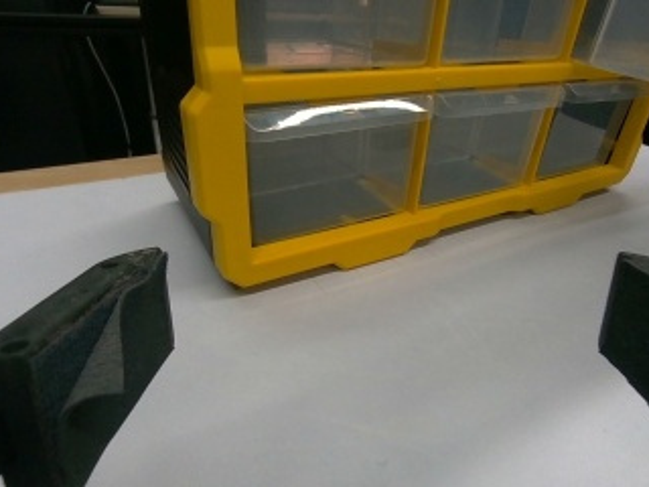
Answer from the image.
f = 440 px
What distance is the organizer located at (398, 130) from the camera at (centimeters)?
approximately 26.6 cm

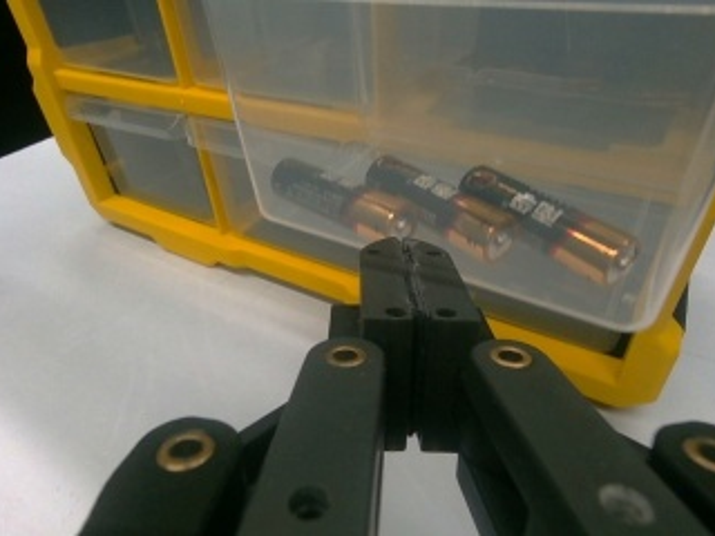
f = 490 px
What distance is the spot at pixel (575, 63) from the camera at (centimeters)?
approximately 14.6 cm

